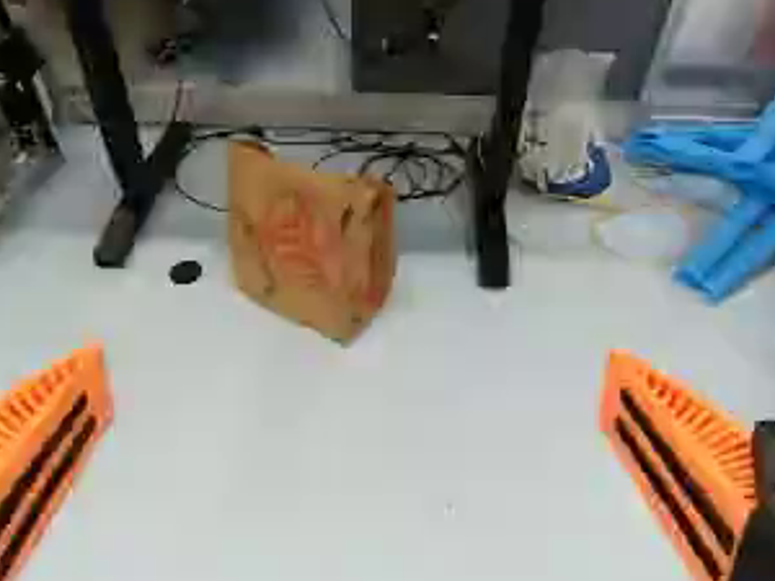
The true width of the brown paper bag is 0.36 meters.
